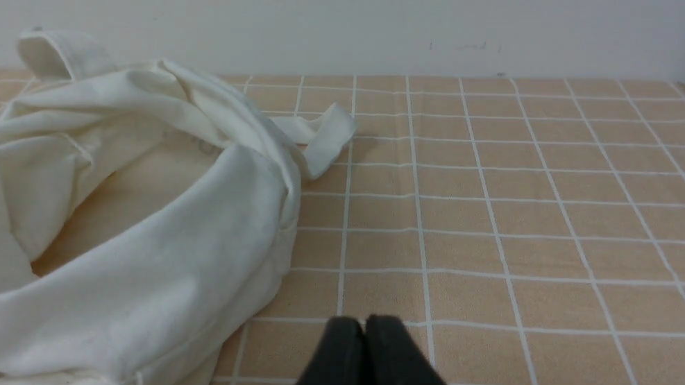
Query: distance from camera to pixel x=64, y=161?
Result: about 13.9 inches
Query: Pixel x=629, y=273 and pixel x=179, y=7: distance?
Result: about 17.4 inches
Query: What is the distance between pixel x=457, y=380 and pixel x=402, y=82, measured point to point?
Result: about 14.1 inches
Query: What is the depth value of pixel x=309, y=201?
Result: about 17.3 inches
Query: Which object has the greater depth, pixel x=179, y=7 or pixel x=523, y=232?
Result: pixel x=179, y=7
